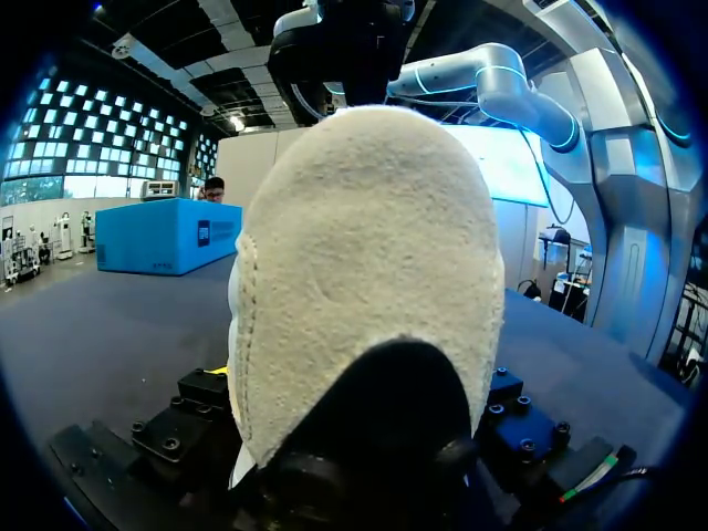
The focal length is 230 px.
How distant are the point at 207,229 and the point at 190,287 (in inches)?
7.84

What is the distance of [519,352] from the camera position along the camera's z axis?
171 millimetres

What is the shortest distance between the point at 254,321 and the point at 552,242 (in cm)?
312.6

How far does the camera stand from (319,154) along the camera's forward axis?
51 mm

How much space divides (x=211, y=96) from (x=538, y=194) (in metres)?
6.076

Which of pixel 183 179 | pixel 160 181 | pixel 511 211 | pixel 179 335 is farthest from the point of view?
pixel 183 179

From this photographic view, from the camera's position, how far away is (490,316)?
0.178 feet

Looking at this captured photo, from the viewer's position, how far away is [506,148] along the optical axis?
141.0 centimetres

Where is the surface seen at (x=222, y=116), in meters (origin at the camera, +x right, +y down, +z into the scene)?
(-3.362, -4.018, 4.422)

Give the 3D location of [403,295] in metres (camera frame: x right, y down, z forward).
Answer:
(0.011, 0.006, 0.051)

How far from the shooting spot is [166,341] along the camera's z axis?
0.149 meters

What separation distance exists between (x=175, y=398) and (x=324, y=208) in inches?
3.82

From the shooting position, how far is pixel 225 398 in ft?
0.240

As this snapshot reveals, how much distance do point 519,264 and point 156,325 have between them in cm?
288.0

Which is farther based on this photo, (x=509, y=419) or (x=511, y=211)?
(x=511, y=211)

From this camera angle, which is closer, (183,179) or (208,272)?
(208,272)

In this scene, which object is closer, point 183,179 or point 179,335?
point 179,335

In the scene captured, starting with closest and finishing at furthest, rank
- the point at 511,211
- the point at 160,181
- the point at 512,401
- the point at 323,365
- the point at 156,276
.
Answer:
the point at 323,365, the point at 512,401, the point at 156,276, the point at 511,211, the point at 160,181

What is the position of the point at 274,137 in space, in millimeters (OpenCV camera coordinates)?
(-852, -1472, 2187)

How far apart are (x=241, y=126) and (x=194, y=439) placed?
6.861 meters

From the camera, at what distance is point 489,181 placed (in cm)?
156.2

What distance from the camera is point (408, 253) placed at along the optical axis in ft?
0.167

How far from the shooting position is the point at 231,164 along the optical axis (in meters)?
2.184
